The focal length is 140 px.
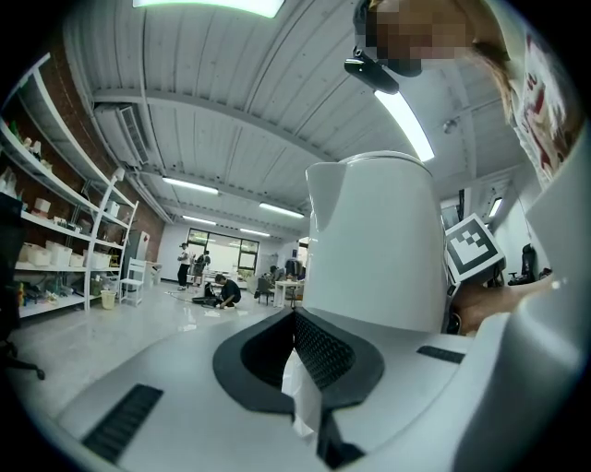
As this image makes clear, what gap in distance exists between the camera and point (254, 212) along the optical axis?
4562mm

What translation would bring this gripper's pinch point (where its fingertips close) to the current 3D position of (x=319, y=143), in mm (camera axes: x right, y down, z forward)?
(377, -1500, 1780)

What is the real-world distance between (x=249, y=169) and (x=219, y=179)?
908 millimetres

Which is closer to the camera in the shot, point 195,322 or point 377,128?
point 377,128

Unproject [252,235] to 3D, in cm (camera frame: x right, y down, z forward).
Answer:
(-158.6, -6.8, 511.9)

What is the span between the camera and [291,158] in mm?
2248

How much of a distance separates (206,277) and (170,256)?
2603 mm

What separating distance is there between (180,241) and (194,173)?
11.659ft

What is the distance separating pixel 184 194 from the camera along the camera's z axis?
3.555 meters

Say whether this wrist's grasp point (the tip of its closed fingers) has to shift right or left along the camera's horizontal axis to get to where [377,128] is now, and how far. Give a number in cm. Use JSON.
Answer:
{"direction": "right", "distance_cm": 112.2}

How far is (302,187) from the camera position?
3098 mm

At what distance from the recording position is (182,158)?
212.8 centimetres

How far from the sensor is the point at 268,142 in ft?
6.358

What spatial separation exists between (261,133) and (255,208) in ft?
9.483

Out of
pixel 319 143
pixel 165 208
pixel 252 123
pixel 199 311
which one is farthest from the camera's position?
pixel 165 208

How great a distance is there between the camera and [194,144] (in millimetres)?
1860

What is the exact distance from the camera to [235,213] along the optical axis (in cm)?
475.3

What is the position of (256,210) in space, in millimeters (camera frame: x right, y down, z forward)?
(-1257, -874, 4422)

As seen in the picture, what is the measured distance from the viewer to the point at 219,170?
2.575 m

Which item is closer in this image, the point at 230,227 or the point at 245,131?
the point at 245,131

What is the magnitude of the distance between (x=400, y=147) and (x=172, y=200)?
248.17 inches

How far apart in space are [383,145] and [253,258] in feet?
16.278

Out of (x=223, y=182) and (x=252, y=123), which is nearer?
(x=252, y=123)

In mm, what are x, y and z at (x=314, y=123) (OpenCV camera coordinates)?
(265, -1537, 1574)

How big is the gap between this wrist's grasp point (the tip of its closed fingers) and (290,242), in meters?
5.576

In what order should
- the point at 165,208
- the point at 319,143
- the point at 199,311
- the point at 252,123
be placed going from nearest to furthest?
1. the point at 252,123
2. the point at 319,143
3. the point at 199,311
4. the point at 165,208

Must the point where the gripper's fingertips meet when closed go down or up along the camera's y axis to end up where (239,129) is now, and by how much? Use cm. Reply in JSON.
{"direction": "up", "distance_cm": 164.6}
